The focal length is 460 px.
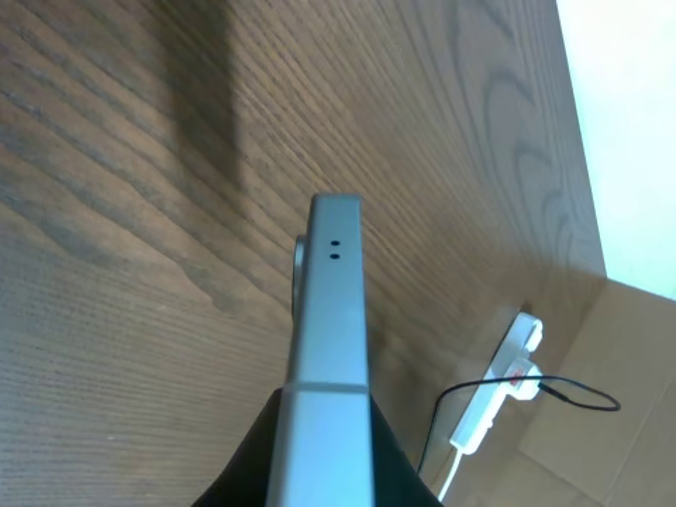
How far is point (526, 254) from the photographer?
572 millimetres

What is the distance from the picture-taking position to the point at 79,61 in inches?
6.24

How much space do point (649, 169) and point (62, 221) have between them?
2.027 ft

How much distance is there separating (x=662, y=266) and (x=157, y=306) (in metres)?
0.85

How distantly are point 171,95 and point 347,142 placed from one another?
0.376ft

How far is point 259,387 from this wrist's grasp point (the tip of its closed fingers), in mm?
215

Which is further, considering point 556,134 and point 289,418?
point 556,134

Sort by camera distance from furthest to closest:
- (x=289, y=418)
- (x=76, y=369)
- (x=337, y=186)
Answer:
(x=337, y=186) > (x=76, y=369) > (x=289, y=418)

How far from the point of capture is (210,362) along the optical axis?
0.847 ft

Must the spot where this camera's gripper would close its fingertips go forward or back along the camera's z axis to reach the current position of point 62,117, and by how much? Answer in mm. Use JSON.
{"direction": "forward", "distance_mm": 66}

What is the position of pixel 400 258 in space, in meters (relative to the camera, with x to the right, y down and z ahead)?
(0.049, 0.004, 0.364)

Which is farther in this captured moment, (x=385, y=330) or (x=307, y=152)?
(x=385, y=330)

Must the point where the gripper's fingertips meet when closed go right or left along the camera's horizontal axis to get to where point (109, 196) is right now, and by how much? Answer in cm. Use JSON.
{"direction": "left", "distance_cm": 8.8}

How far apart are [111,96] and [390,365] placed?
327 millimetres

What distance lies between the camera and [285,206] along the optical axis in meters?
0.26

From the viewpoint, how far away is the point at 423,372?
47.9 centimetres

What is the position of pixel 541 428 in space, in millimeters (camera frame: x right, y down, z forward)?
(420, 364, 965)

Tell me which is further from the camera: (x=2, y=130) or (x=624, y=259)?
(x=624, y=259)

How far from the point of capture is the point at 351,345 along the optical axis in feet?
0.27

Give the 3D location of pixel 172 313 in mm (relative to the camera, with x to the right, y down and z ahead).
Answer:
(-84, 30, 227)

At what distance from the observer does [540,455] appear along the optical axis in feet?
3.12

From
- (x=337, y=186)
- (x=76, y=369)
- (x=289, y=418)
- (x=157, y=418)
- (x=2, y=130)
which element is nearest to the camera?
(x=289, y=418)

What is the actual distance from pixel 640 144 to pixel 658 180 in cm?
7.7

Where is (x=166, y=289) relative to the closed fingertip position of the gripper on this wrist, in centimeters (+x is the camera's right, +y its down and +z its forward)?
(-7.8, -1.6, 12.4)

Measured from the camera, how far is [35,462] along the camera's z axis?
0.20m

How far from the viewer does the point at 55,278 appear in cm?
17.9

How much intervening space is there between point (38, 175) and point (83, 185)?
0.02 metres
